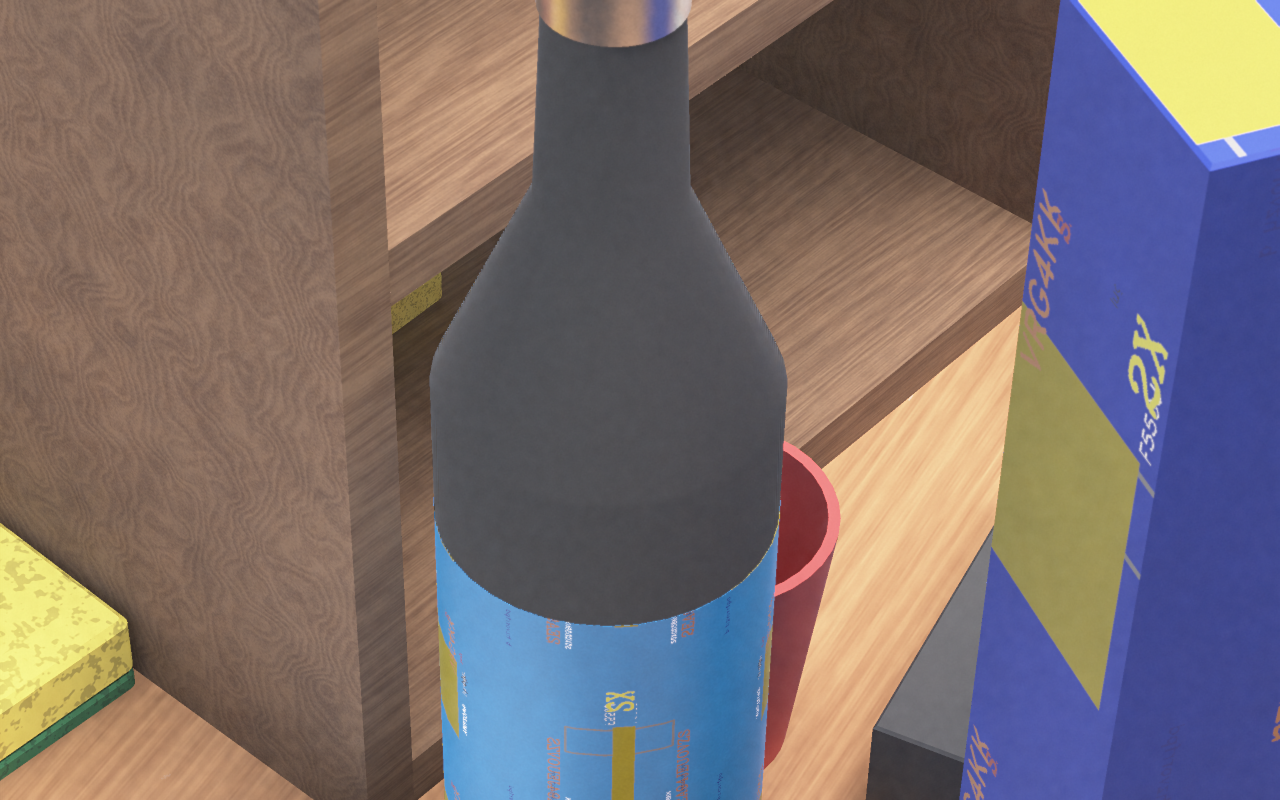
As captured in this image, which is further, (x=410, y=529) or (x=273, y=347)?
(x=410, y=529)

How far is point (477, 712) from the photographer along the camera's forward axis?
724 mm

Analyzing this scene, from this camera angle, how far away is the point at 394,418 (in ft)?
2.466

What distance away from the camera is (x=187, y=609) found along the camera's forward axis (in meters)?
0.838

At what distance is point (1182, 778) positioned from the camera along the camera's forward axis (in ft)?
2.156

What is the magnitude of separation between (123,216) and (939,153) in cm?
33.3

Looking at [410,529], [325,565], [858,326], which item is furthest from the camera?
[858,326]

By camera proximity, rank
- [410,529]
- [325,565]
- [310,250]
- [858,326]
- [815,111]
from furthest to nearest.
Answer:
[815,111] → [858,326] → [410,529] → [325,565] → [310,250]

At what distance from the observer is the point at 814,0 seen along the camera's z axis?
812 mm

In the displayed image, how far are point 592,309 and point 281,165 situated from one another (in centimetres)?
9.0

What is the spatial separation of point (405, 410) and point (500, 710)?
0.748 ft

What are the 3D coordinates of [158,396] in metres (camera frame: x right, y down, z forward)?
(-0.117, -0.001, 0.789)

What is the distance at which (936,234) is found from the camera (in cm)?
99.3

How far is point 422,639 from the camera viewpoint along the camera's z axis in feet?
2.840

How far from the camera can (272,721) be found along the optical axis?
0.838 metres

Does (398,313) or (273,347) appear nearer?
(273,347)

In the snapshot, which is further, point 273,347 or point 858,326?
point 858,326

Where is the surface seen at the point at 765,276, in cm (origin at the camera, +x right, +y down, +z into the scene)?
(3.8, -3.7, 97.8)

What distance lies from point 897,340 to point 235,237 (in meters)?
0.285

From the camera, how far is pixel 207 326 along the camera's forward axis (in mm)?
756

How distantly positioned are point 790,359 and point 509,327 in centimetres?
29.9

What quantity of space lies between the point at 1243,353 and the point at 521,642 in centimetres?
18.8

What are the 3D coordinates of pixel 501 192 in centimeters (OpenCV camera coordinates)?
(-3.2, -4.7, 74.3)
